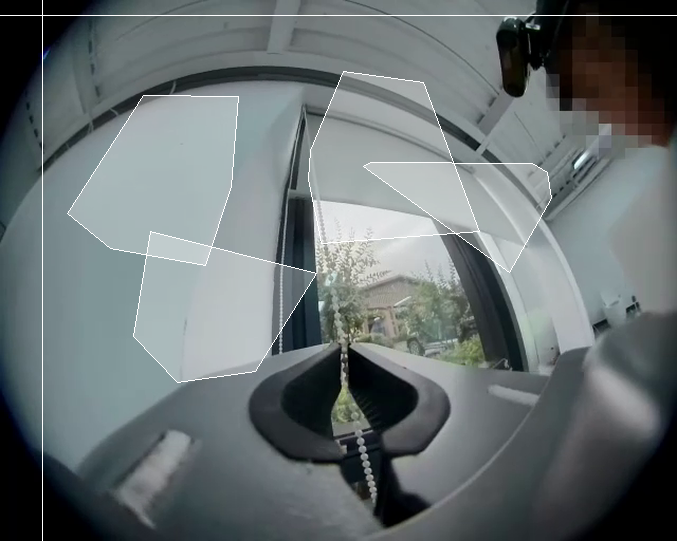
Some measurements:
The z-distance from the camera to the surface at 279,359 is 8 centimetres.
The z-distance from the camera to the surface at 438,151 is 100 centimetres.
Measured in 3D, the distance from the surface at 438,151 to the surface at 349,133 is 82 centimetres.
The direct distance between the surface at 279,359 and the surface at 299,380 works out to 2 centimetres.
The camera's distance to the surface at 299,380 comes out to 6 centimetres.
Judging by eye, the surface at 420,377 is 6 centimetres from the camera.
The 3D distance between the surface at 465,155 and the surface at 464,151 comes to 3 centimetres.
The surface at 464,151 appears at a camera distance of 100 centimetres.
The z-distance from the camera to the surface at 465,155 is 102 centimetres.
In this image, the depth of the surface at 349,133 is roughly 73 centimetres.
